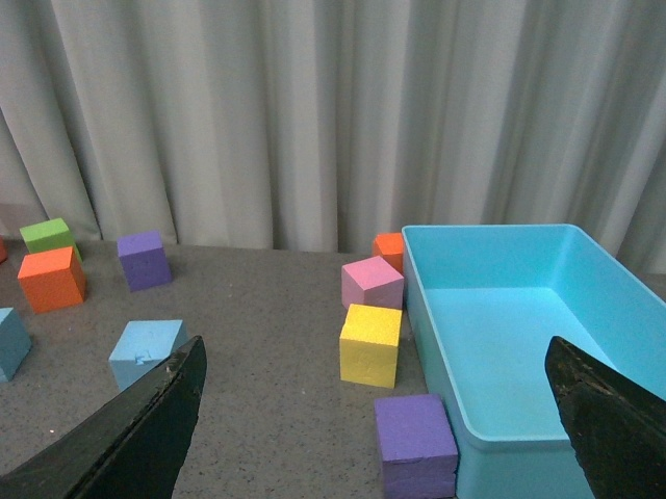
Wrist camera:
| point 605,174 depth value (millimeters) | 631 |
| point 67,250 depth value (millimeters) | 580 |
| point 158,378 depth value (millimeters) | 81 |
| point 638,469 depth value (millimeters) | 73 |
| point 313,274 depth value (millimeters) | 637 |
